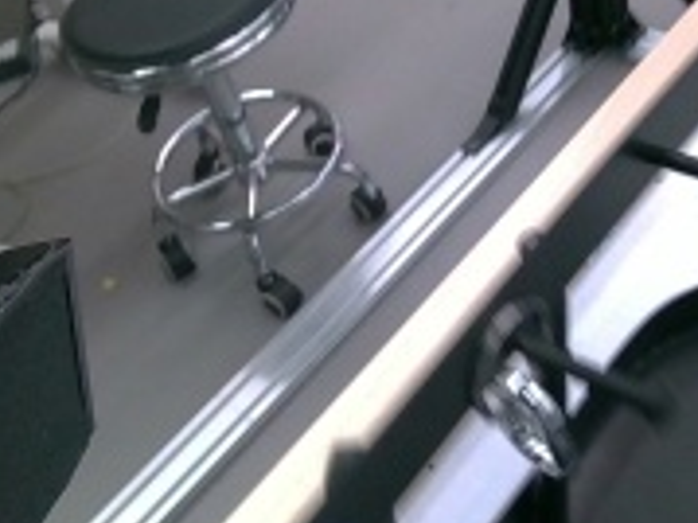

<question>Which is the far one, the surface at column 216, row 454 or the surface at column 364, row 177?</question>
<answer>the surface at column 364, row 177</answer>
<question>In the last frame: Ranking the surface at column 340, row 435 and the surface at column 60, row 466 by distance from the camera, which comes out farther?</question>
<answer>the surface at column 340, row 435</answer>
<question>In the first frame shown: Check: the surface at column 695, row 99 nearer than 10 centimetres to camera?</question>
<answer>no</answer>
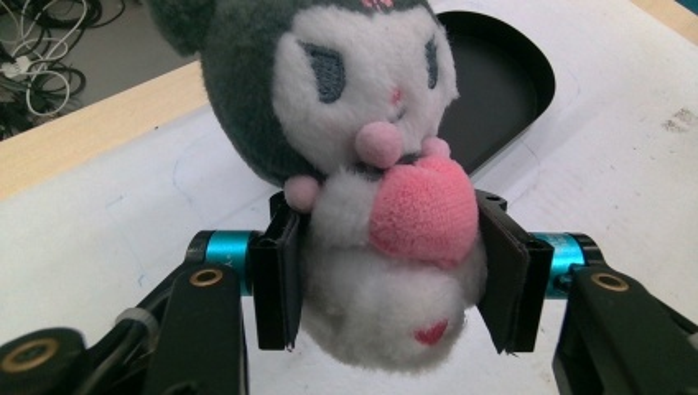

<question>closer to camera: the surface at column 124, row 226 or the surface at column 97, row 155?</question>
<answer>the surface at column 124, row 226</answer>
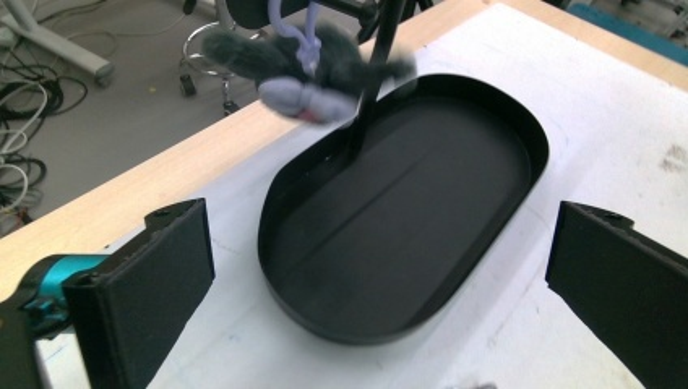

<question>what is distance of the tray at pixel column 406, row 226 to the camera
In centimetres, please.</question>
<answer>~28.6 centimetres</answer>
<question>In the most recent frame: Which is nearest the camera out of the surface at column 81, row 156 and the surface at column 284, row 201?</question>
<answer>the surface at column 284, row 201</answer>
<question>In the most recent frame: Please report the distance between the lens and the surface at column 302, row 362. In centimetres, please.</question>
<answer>~22.2 centimetres</answer>
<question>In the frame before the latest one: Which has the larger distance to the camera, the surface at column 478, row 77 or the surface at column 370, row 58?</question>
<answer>the surface at column 478, row 77</answer>
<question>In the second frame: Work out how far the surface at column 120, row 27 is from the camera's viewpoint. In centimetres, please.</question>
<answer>~119.1 centimetres</answer>
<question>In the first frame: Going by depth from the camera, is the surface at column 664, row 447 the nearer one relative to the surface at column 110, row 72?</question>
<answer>yes</answer>
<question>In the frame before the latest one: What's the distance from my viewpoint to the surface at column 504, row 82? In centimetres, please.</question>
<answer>~37.9 centimetres</answer>
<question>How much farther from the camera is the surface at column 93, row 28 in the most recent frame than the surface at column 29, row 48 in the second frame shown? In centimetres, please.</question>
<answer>32.5 centimetres</answer>
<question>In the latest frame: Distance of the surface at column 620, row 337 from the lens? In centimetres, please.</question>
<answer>~7.3 centimetres</answer>
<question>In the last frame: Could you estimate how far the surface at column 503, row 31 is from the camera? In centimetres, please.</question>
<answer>~47.7 centimetres</answer>
